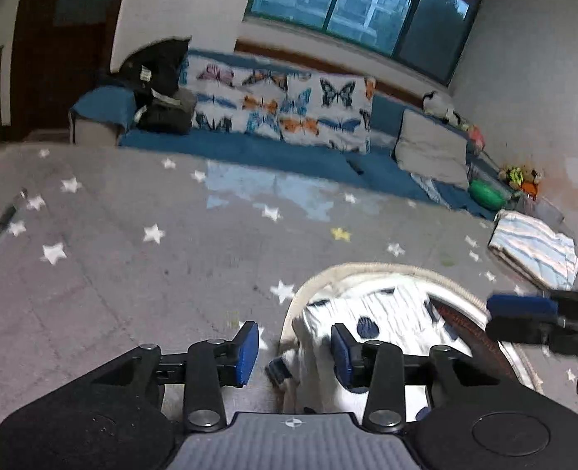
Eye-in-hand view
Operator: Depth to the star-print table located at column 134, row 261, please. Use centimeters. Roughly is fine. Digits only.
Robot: 24
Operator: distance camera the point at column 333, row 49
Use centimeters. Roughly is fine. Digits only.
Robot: 215
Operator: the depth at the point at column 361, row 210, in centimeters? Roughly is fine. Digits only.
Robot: 44
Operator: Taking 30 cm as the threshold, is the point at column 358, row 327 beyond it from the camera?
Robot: No.
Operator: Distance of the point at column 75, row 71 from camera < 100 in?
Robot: Yes.
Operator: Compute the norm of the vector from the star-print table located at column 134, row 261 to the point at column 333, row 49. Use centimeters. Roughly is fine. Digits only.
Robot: 248
